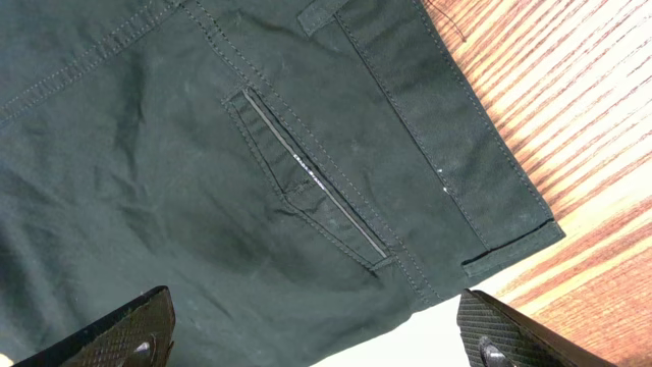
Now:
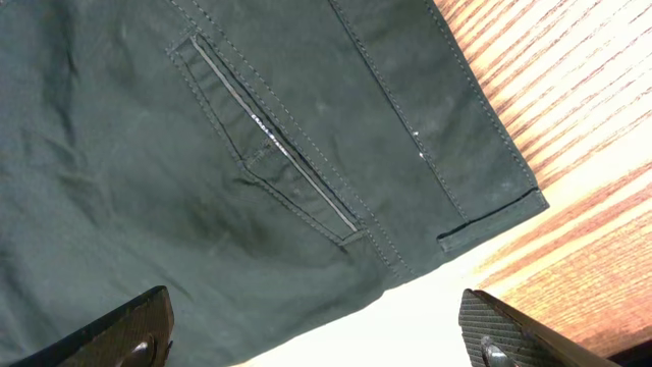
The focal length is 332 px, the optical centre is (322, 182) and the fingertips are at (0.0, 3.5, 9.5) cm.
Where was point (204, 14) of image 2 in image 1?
[255, 72]
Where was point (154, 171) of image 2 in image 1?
[205, 203]
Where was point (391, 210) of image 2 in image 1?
[418, 238]
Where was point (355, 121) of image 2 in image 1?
[385, 160]
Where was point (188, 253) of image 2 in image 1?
[232, 276]
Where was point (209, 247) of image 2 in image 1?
[251, 271]
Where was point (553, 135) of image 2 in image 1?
[566, 170]
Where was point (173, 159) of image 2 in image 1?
[222, 192]
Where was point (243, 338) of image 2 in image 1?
[278, 358]
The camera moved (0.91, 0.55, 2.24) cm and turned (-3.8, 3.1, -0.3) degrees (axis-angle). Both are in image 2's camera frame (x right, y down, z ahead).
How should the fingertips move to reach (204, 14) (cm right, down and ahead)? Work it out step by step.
Same point in image 1: (255, 72)
Lens distortion: small
Corrected for the turn = (255, 72) rotated by (3.8, -3.1, 0.3) degrees = (235, 45)
Disparity in x = 235 - 204 = 31 px
Pixels from centre = 235 - 322 = -87 px
Depth = (focal length × move right - pixels from centre × move ahead) / disparity = (332 × 0.91 - (-87) × 2.24) / 31 = (302.12 - (-194.88)) / 31 = 497 / 31 = 16.0 cm
Right of the camera ≈ -5.8 cm
Down from the camera ≈ -8.2 cm
Offset = (right, down, depth) - fingertips = (-5.8, -8.2, 16.0) - (0.0, 3.5, 9.5) = (-5.8, -11.7, 6.5) cm
Is that point where the fingertips would close? no
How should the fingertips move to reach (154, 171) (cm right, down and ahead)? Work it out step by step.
Same point in image 1: (205, 203)
Lens distortion: small
Corrected for the turn = (205, 203) rotated by (3.8, -3.1, 0.3) degrees = (185, 180)
Disparity in x = 185 - 154 = 31 px
Pixels from centre = 185 - 322 = -137 px
Depth = (focal length × move right - pixels from centre × move ahead) / disparity = (332 × 0.91 - (-137) × 2.24) / 31 = (302.12 - (-306.88)) / 31 = 609 / 31 = 19.6 cm
Right of the camera = (x - centre x) × depth / focal length = (154 - 322) × 19.6 / 332 = -9.9 cm
Down from the camera = (y - centre y) × depth / focal length = (171 - 182) × 19.6 / 332 = -0.6 cm
Offset = (right, down, depth) - fingertips = (-9.9, -0.6, 19.6) - (0.0, 3.5, 9.5) = (-9.9, -4.1, 10.1) cm
Is that point where the fingertips would close? no
